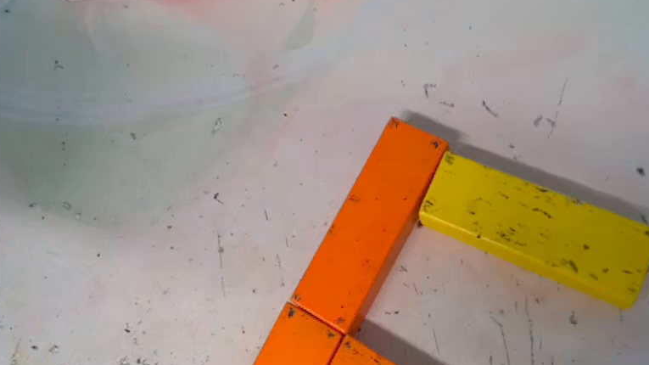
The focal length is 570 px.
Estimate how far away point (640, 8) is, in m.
0.261
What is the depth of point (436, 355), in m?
0.241
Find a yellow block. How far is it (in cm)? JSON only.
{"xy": [554, 235], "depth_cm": 22.8}
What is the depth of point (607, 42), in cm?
26.0
